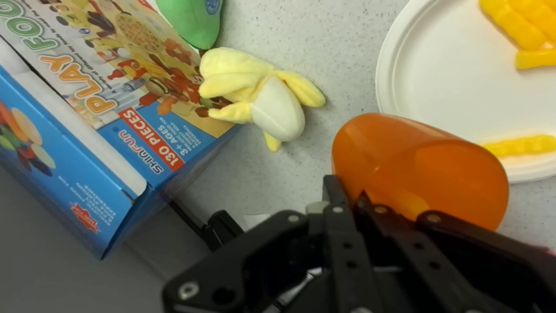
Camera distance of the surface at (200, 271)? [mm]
94 millimetres
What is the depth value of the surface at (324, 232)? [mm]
109 millimetres
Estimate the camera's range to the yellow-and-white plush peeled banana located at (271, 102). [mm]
303 millimetres
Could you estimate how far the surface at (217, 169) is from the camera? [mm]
474 millimetres
